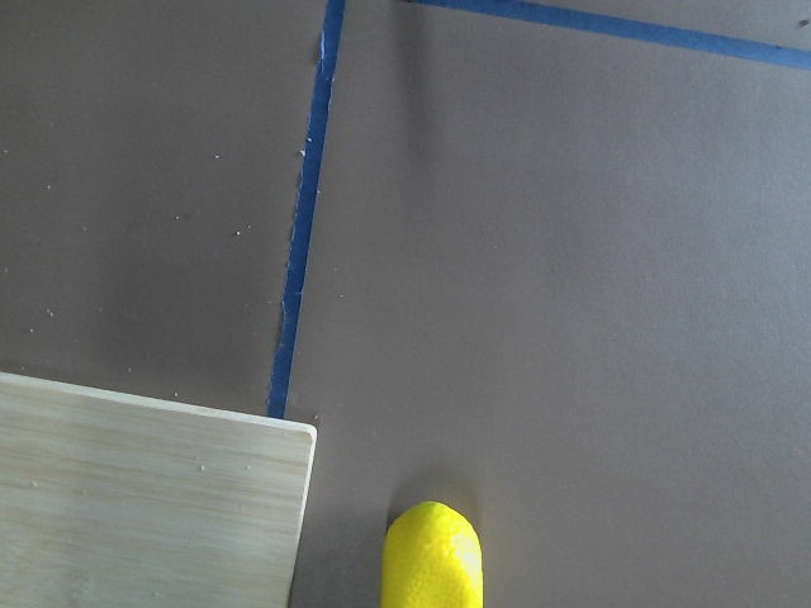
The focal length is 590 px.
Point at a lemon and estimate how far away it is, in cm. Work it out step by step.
Location: (432, 551)
Edge pixels: (384, 554), (480, 554)
Size in the image = 480 - 384 = 96 px
Actual size ≈ 4.9 cm
Distance = focal length · actual size / size in the image = 590 · 4.9 / 96 = 30.1 cm
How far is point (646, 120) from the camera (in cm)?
32.8
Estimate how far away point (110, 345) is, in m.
0.323
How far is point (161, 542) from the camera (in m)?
0.315
